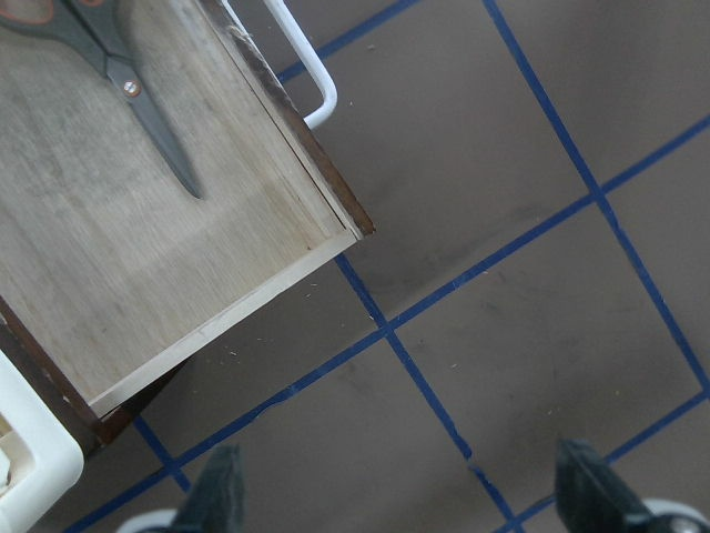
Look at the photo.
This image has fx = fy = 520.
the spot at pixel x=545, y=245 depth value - 19.4 inches
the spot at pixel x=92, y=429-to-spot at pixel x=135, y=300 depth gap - 3.0 inches
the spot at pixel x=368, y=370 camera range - 19.3 inches
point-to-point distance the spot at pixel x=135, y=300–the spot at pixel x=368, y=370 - 9.1 inches
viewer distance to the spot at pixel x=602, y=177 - 19.3 inches
